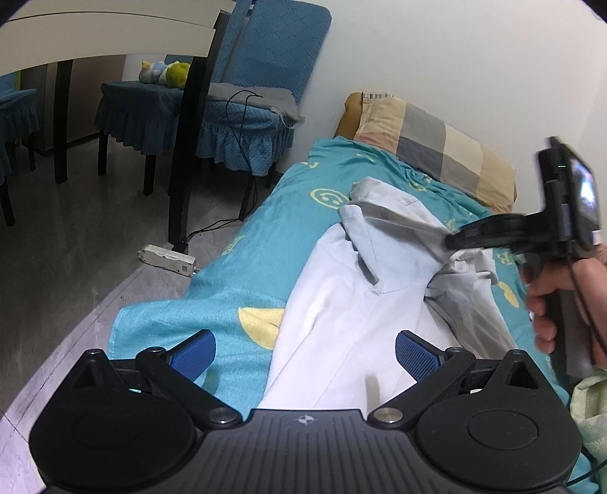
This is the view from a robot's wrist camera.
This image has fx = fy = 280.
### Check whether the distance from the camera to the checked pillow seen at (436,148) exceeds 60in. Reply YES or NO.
NO.

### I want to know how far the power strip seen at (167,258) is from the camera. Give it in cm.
Around 73.9cm.

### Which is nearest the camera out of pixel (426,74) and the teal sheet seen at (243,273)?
The teal sheet seen at (243,273).

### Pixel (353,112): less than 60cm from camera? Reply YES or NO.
NO.

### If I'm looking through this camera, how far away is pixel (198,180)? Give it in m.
Its depth is about 1.179m.

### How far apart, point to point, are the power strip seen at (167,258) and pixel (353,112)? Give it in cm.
approx 84.0cm

